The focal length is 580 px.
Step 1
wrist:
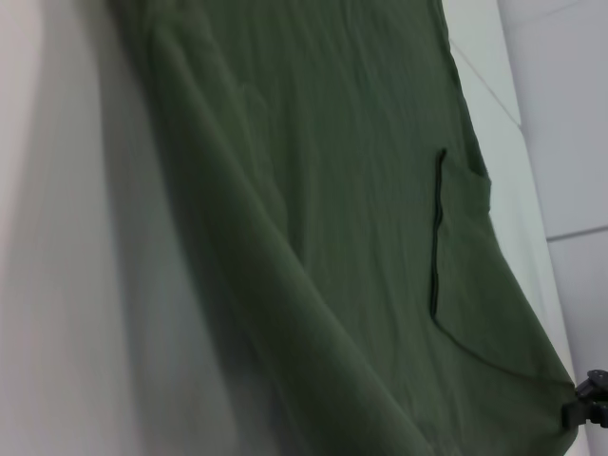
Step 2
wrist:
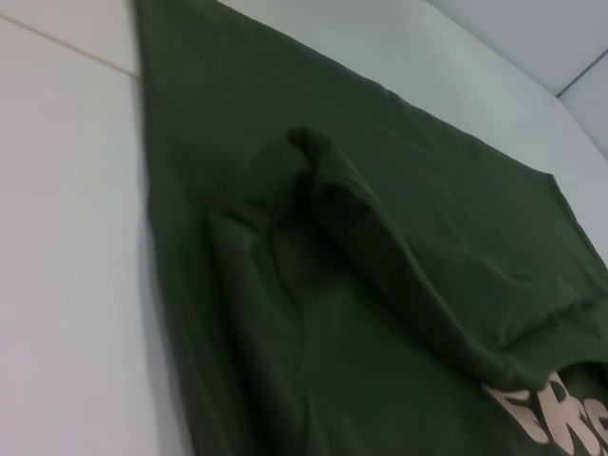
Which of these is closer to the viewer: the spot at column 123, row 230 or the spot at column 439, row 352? The spot at column 123, row 230.
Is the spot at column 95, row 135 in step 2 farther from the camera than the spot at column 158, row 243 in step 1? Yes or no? Yes.
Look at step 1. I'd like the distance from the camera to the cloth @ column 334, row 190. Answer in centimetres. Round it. 36 centimetres.
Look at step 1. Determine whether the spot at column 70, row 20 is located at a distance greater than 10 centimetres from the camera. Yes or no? Yes.
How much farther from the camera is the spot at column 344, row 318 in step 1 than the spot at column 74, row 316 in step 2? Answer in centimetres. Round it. 14 centimetres.
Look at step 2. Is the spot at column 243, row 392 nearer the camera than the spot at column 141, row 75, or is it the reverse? The spot at column 243, row 392.
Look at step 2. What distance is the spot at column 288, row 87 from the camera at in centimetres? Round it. 42 centimetres.
